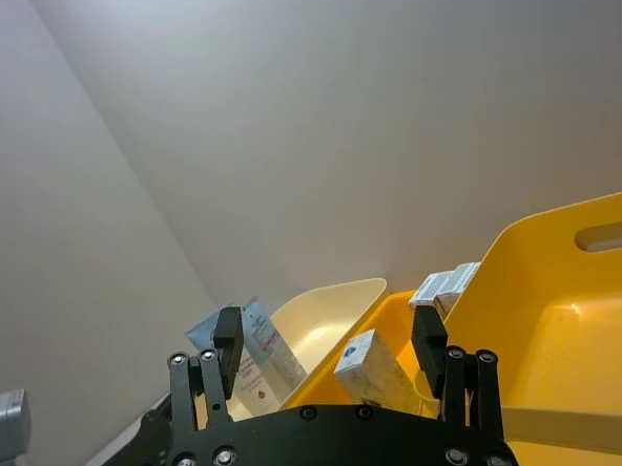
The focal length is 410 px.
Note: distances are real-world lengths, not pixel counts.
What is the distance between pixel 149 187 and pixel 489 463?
0.988m

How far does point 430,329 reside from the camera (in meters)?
0.158

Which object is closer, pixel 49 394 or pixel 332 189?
pixel 332 189

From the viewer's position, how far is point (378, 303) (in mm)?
584

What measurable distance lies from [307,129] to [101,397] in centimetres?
69.9

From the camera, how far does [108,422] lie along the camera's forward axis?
2.774ft

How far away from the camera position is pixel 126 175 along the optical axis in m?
0.965

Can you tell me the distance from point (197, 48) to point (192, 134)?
165 millimetres

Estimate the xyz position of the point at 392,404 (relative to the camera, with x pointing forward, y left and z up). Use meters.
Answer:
(0.401, -0.079, -0.168)

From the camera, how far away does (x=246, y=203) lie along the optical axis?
2.575 feet

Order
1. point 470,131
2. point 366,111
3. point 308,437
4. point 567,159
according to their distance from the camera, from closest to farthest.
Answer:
point 308,437 < point 567,159 < point 470,131 < point 366,111

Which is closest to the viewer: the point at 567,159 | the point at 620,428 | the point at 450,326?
the point at 620,428

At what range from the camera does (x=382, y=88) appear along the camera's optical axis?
20.19 inches

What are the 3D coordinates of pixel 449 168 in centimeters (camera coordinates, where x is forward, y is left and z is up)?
(51.1, -17.0, 7.9)

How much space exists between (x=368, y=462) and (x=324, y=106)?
526mm

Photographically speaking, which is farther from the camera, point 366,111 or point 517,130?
point 366,111

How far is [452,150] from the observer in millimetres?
497

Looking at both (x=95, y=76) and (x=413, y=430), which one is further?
(x=95, y=76)

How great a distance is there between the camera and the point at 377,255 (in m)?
0.648

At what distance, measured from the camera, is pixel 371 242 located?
0.642 meters

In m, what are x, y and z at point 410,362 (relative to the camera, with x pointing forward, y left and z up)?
(0.541, -0.130, -0.170)

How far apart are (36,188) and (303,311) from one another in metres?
0.610

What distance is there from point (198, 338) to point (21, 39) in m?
0.801
